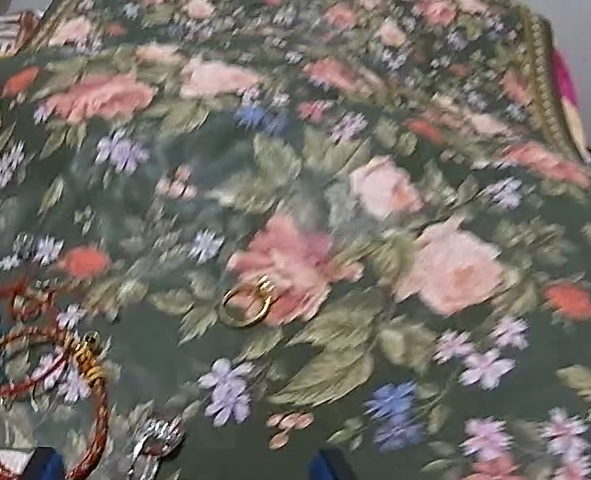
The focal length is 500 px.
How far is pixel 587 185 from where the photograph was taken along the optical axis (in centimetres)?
23.2

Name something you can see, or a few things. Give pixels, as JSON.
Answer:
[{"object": "bracelet", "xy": [35, 400]}]

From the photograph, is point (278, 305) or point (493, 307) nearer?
point (493, 307)

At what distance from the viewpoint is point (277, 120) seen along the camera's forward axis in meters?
0.252

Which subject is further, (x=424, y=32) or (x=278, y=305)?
(x=424, y=32)

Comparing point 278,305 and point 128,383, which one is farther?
point 278,305

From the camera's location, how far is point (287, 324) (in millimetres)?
183

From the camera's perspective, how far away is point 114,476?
0.443 ft

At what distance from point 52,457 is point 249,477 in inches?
2.34

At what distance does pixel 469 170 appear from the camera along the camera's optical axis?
250 mm

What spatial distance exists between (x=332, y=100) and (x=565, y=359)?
0.187 meters

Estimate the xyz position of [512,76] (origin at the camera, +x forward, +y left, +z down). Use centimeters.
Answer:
(63.8, -31.7, -24.0)

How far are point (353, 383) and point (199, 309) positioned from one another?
0.072m

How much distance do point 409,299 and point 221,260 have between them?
81 millimetres

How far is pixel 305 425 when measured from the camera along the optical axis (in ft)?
0.460

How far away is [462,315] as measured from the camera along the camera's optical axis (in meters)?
0.158

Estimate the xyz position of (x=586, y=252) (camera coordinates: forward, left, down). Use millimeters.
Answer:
(176, -118, -1)

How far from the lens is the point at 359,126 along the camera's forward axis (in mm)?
253
